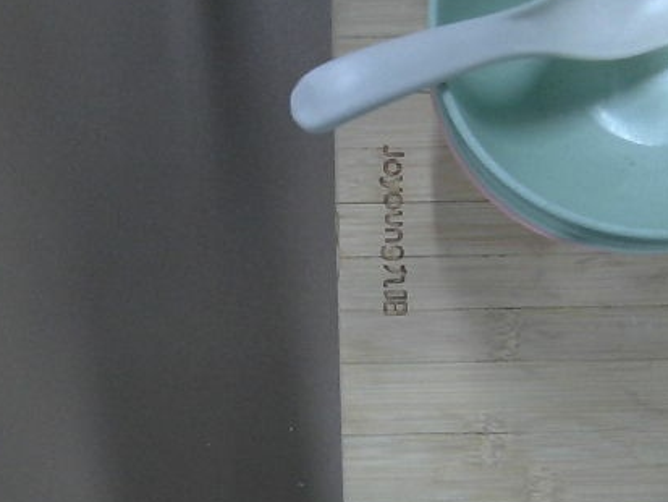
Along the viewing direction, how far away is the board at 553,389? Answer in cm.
Around 30.9 centimeters.

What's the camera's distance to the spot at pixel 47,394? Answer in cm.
33.8 centimeters or so.

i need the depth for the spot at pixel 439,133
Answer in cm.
Roughly 31.1 centimeters from the viewpoint.

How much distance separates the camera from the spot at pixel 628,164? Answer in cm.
The camera is 24.6 centimeters from the spot at pixel 628,164.

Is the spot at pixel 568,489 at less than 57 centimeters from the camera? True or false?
true

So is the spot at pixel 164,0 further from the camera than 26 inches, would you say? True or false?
false

